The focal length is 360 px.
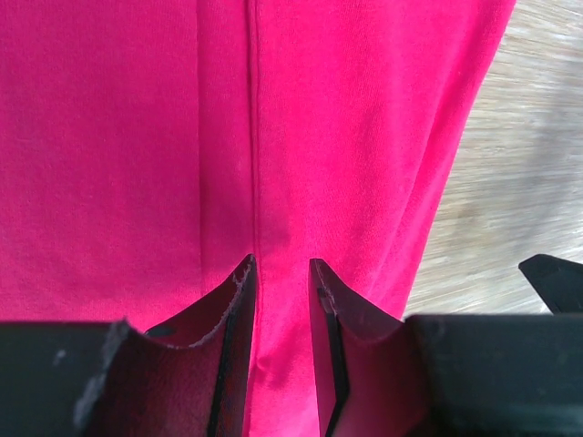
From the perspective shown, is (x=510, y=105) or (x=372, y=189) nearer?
(x=372, y=189)

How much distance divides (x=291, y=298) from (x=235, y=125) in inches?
3.43

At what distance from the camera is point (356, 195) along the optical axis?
16.3cm

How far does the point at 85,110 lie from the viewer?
105 mm

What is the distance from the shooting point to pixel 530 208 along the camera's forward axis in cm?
25.5

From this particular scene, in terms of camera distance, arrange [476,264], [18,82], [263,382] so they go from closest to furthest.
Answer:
[18,82]
[263,382]
[476,264]

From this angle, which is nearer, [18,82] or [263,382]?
[18,82]

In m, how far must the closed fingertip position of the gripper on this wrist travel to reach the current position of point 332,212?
0.033

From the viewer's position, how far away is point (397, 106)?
0.501 feet

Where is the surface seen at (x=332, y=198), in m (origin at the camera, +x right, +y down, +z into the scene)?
(0.018, -0.010, 0.159)

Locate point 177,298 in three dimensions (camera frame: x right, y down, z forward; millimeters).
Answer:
(-47, 32, 146)

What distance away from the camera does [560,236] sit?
298 millimetres

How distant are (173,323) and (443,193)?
0.564ft

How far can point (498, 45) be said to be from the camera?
0.160 meters

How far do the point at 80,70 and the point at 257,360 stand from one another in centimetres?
14.7

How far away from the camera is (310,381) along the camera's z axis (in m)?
0.200

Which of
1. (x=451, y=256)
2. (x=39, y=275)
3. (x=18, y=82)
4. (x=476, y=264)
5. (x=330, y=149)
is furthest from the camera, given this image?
(x=476, y=264)

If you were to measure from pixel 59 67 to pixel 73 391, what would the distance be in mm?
100

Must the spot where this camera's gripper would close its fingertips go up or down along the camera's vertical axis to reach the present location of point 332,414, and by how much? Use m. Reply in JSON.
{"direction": "down", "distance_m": 0.022}

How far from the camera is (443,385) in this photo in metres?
0.032

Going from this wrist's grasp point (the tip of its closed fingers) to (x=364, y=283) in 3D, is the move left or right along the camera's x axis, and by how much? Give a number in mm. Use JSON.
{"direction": "right", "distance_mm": 41}

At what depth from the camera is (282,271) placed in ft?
0.537

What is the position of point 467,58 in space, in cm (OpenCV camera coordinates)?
(7.9, -7.3, 15.9)

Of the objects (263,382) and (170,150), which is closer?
(170,150)

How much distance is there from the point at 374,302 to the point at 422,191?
0.234ft

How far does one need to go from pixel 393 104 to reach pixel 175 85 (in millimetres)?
89

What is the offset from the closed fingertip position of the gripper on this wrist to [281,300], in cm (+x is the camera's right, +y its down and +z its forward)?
(-0.2, 2.0, 2.1)
